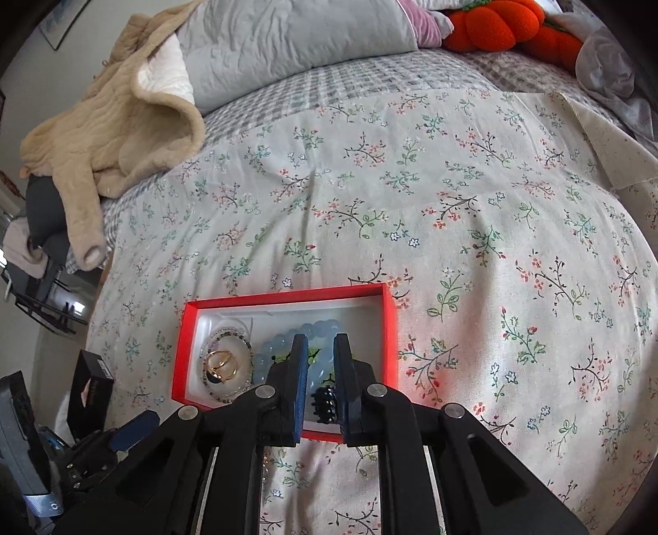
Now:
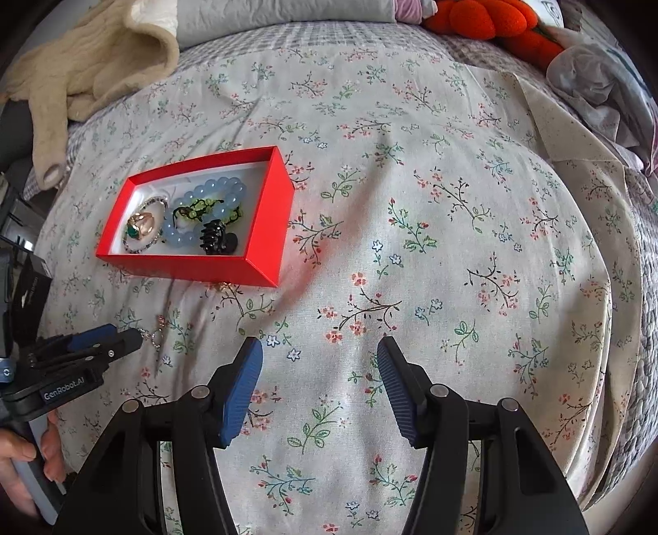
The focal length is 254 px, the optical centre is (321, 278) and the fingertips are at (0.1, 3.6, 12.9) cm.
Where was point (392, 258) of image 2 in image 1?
[507, 377]
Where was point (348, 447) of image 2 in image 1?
out of view
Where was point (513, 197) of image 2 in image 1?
[601, 263]
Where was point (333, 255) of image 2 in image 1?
[454, 389]
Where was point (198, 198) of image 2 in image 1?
[293, 344]
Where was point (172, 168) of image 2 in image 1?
[244, 299]
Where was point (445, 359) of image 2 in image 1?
[549, 457]
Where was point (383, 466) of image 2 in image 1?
out of view
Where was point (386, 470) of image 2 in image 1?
out of view
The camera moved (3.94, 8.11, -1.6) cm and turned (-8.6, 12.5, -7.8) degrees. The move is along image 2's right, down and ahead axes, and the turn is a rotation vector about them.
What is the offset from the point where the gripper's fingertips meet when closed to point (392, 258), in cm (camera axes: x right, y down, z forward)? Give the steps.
Same point in image 1: (507, 377)
Lens distortion: too large to triangulate
Depth by eye ~ 19.2 cm
Right of the camera = (x - centre x) * depth / focal length = (392 - 321) * 19.2 / 254 = 5.4 cm
Down from the camera = (y - centre y) * depth / focal length = (258 - 278) * 19.2 / 254 = -1.5 cm
Offset = (right, down, depth) - fingertips = (5.4, -1.5, 19.2) - (0.1, 3.6, 12.9) = (5.3, -5.1, 6.3) cm
Between the fingers? no
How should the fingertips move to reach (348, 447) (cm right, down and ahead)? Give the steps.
Same point in image 1: out of view, so can't triangulate
Depth by eye ~ 14.6 cm
Right of the camera ~ 1.9 cm
Down from the camera ~ 11.6 cm
Offset = (right, down, depth) - fingertips = (1.9, 11.6, 14.6) - (0.1, 3.6, 12.9) = (1.8, 8.0, 1.7) cm
Between the fingers? no
